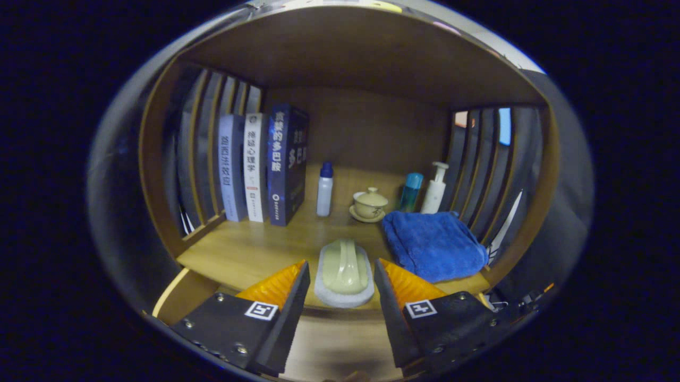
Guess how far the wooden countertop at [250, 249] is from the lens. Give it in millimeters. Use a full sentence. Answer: The depth of the wooden countertop at [250, 249] is 252 mm.
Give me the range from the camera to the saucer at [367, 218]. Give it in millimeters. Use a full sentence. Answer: The range from the camera to the saucer at [367, 218] is 388 mm.
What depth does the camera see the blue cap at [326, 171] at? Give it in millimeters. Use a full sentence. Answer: The camera sees the blue cap at [326, 171] at a depth of 367 mm.
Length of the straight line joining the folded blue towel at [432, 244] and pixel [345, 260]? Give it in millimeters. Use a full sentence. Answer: The direct distance between the folded blue towel at [432, 244] and pixel [345, 260] works out to 145 mm.
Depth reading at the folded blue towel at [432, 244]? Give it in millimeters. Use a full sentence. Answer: The z-distance from the camera to the folded blue towel at [432, 244] is 240 mm.
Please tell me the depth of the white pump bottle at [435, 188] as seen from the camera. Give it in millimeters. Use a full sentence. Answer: The white pump bottle at [435, 188] lies at roughly 382 mm from the camera.
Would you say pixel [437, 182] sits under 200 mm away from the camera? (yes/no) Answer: No
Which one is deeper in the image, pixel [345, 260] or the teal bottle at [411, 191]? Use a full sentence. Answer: Looking at the teal bottle at [411, 191] and pixel [345, 260], the one further back is the teal bottle at [411, 191].
